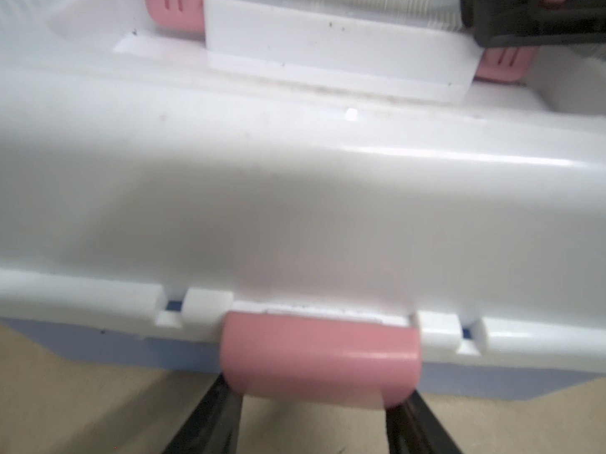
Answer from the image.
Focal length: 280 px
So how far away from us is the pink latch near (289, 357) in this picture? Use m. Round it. 0.07 m.
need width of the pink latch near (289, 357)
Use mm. 22 mm.
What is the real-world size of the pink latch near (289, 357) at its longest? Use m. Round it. 0.05 m.
